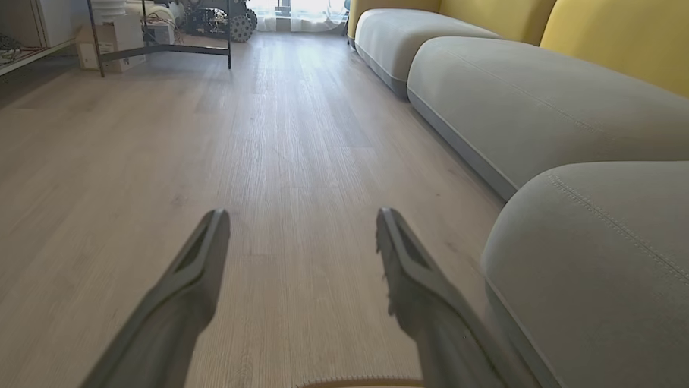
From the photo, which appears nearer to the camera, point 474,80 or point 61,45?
point 474,80

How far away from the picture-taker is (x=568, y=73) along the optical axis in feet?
3.645

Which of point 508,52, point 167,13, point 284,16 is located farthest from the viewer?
point 284,16

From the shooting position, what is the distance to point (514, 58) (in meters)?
1.260

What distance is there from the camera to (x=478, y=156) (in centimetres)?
120.1

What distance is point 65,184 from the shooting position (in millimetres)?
1002

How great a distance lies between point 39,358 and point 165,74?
1.805 m

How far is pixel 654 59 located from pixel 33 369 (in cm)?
177.3

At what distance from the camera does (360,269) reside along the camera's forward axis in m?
0.851

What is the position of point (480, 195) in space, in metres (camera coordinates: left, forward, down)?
(-0.421, 1.203, 0.003)

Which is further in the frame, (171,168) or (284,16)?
(284,16)

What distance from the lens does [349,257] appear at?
2.878 feet

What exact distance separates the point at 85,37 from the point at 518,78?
208.1 cm

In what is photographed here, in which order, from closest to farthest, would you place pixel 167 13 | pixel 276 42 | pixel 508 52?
pixel 508 52 → pixel 167 13 → pixel 276 42

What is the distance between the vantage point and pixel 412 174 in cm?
126.4

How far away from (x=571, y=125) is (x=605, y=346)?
0.565m

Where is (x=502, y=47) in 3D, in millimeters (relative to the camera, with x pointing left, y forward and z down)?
(-603, 1450, -562)

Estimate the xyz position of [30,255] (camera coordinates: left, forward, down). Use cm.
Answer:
(69.0, 76.2, 13.8)

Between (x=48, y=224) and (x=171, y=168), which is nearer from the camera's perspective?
(x=48, y=224)

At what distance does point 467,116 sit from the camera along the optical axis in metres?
1.253

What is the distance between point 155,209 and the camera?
3.118 ft

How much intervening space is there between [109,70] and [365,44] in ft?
5.164

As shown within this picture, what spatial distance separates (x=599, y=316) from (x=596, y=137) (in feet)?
1.645
